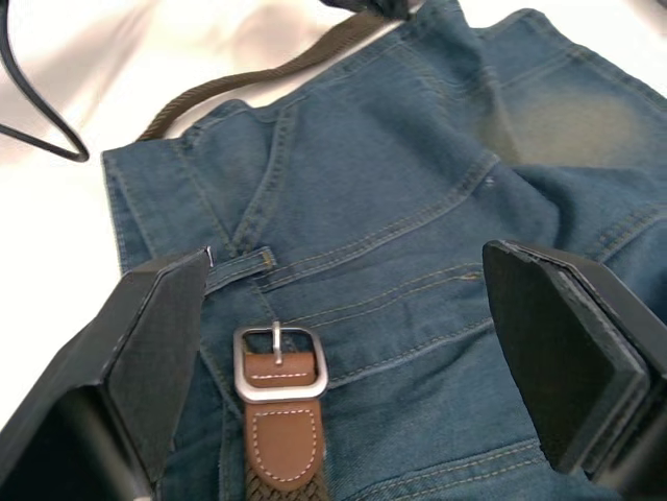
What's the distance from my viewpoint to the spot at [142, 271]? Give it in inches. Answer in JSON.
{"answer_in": 3.1}
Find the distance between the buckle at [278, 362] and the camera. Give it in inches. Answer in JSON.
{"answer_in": 6.3}
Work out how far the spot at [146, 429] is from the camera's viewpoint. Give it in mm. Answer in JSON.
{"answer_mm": 67}
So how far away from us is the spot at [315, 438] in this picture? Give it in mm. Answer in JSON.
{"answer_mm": 146}
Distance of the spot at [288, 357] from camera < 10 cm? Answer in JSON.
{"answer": false}
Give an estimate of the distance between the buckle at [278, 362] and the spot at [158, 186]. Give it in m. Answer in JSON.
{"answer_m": 0.128}
